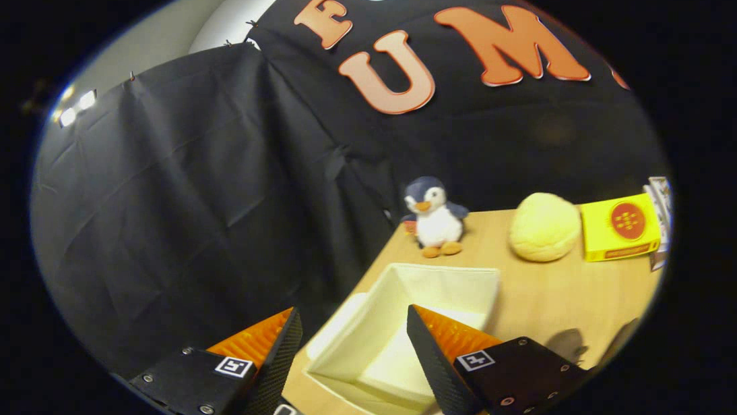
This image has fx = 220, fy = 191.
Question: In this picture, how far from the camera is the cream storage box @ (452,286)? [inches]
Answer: 13.3 inches

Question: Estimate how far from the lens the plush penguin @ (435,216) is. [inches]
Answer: 22.0 inches

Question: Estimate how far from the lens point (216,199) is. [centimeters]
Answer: 68.2 centimeters

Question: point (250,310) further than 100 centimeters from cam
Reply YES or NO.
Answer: NO

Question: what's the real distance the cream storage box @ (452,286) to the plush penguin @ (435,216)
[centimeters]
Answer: 25.5 centimeters

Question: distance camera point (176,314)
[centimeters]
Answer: 46.0 centimeters

